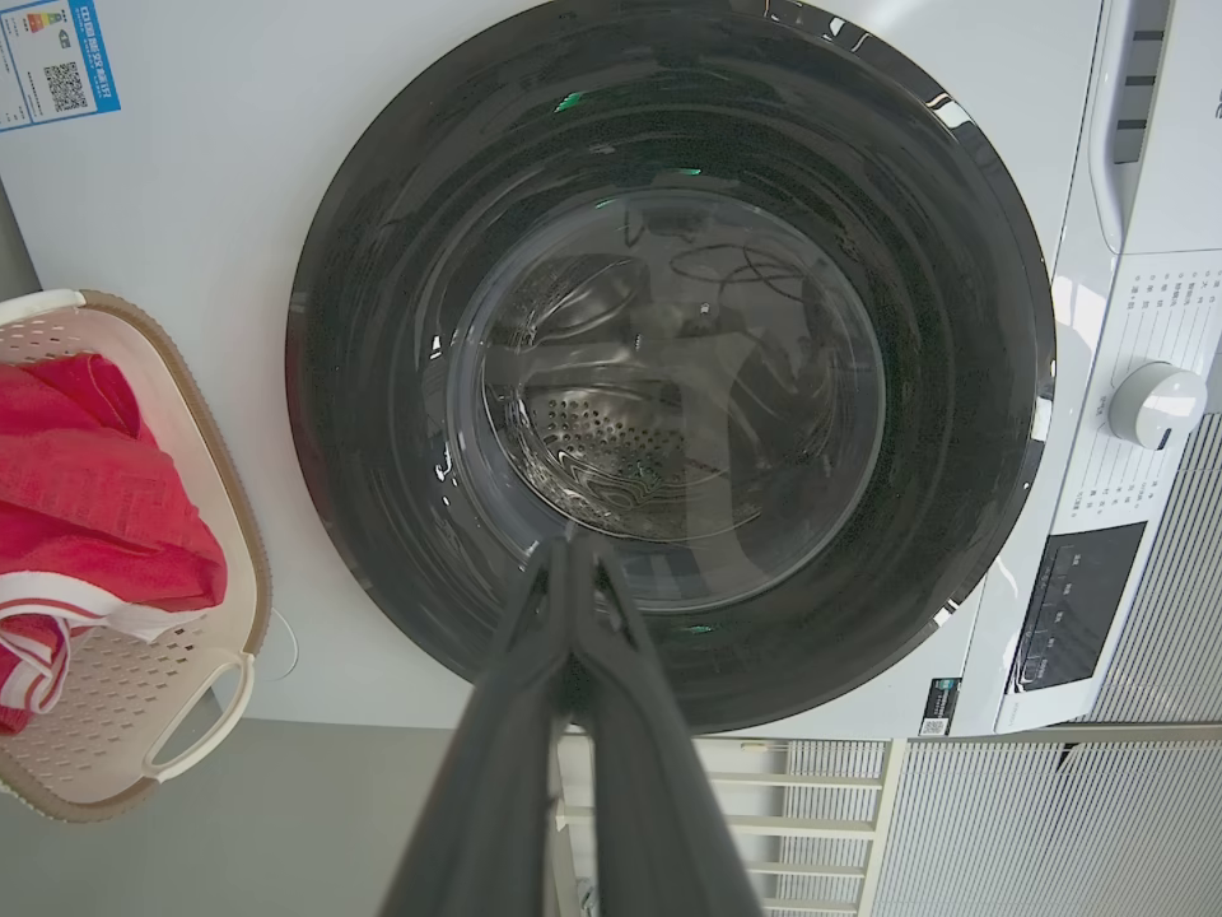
breadth of the control knob - 0.051 meters
est. distance the control knob to the blue label - 0.703 meters
